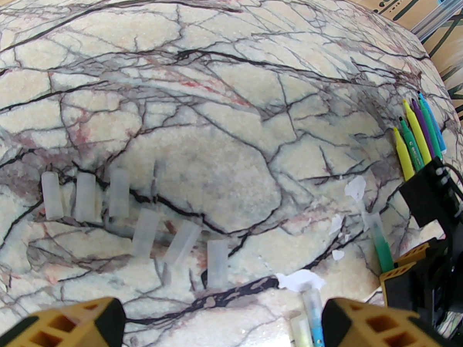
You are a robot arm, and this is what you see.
<question>Approaching the green pen located at (x=409, y=138) to sweep it over to the blue pen located at (x=311, y=297): come at it from the right or left, in camera terms?
A) left
B) right</question>
<answer>B</answer>
<question>Cropping away the upper part of the picture bit by bit, which of the green pen located at (x=409, y=138) or the yellow pen located at (x=301, y=328) is the last to remain?
A) the yellow pen
B) the green pen</question>
<answer>A</answer>
<question>Pulling the yellow pen located at (x=301, y=328) to centre it in the picture: is the leading edge its left or right side?
A) right
B) left</question>
<answer>B</answer>
<question>If the robot clears objects from right to left in the image, which does it pick first, the green pen located at (x=409, y=138) or the yellow pen located at (x=301, y=328)?
A) the green pen
B) the yellow pen</question>
<answer>A</answer>
